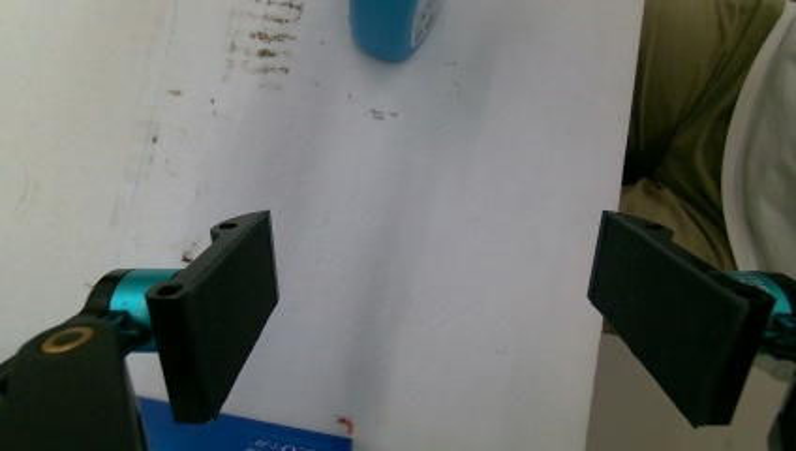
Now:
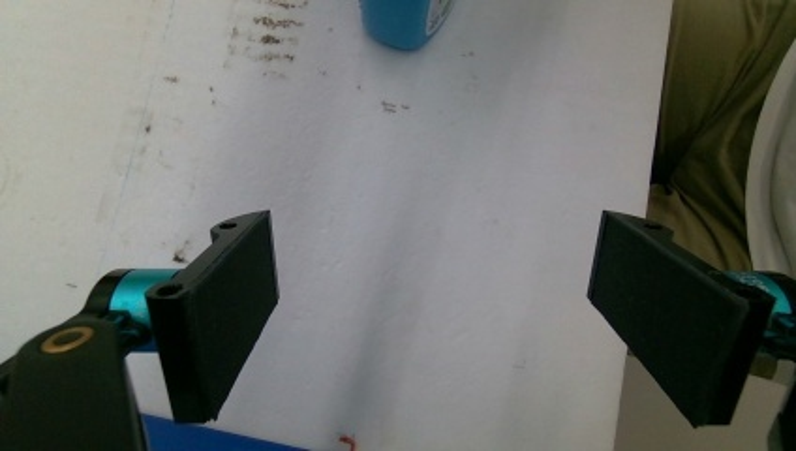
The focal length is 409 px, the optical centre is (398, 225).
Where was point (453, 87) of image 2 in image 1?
[437, 96]
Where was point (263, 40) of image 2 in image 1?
[260, 53]
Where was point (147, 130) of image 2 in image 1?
[154, 141]
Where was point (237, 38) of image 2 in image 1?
[235, 52]
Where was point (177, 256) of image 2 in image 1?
[185, 257]
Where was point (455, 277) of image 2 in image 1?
[441, 272]
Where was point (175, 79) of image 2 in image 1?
[178, 93]
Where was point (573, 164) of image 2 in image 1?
[549, 166]
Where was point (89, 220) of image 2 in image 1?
[102, 225]
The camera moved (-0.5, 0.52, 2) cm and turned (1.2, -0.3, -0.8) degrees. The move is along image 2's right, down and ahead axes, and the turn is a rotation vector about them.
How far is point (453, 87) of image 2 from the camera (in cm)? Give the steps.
Same point in image 1: (437, 96)
Lens distortion: small
With the camera's turn undone = (437, 96) rotated by (-1.2, 0.3, 0.8) degrees = (441, 106)
Shift in y = 106 - 87 = 19 px
Pixels from centre = 106 - 225 = -119 px
Depth = (focal length · move down - pixels from centre · move ahead) / shift = (409 · 0.52 - (-119) · 2) / 19 = (212.68 - (-238)) / 19 = 450.68 / 19 = 23.7 cm
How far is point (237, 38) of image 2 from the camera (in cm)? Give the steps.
Same point in image 1: (235, 52)
Lens distortion: small
With the camera's turn undone = (235, 52) rotated by (-1.2, 0.3, 0.8) degrees = (241, 60)
Shift in y = 60 - 38 = 22 px
Pixels from centre = 60 - 225 = -165 px
Depth = (focal length · move down - pixels from centre · move ahead) / shift = (409 · 0.52 - (-165) · 2) / 22 = (212.68 - (-330)) / 22 = 542.68 / 22 = 24.7 cm
